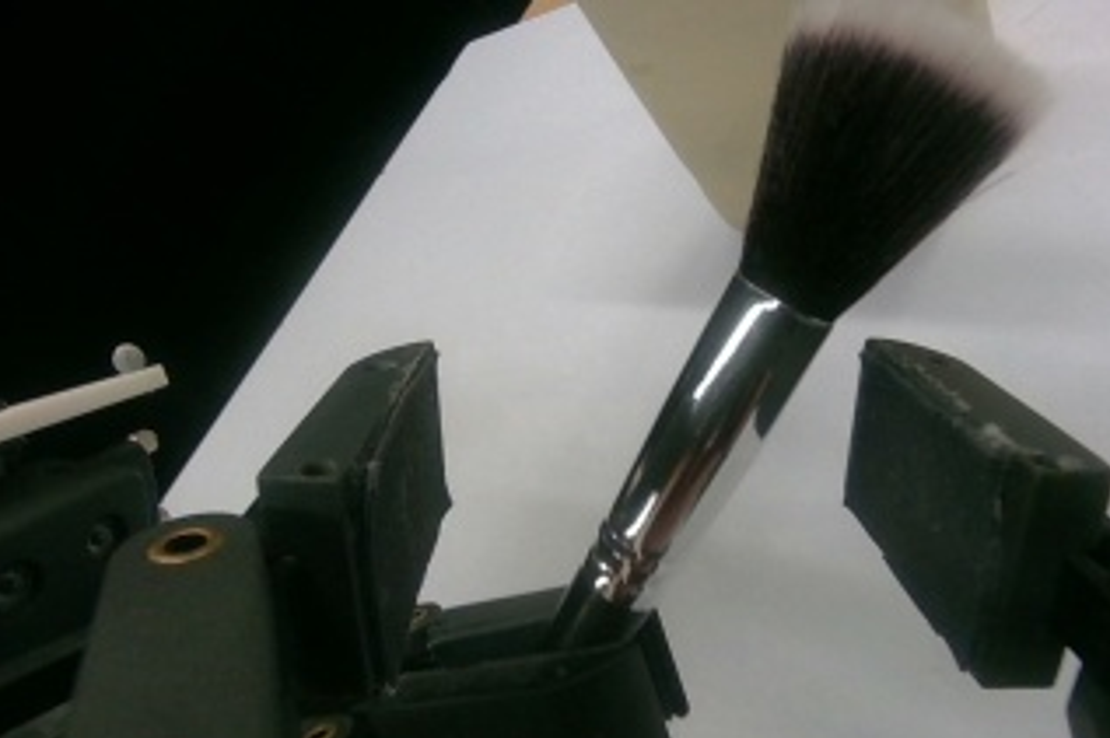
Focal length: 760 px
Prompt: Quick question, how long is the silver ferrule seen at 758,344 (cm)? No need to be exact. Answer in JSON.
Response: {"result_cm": 5}

